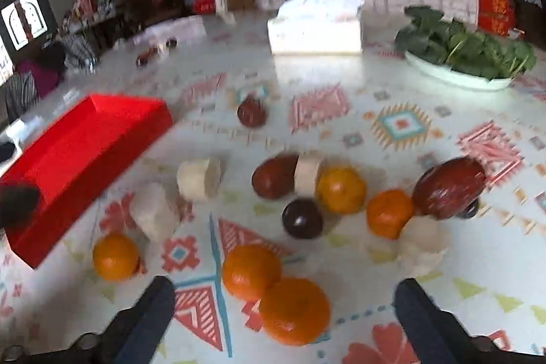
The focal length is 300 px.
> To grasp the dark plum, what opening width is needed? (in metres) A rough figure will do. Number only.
0.03
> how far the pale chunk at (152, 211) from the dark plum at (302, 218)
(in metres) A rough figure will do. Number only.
0.11
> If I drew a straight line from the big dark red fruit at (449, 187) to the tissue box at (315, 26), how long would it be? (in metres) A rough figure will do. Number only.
0.33
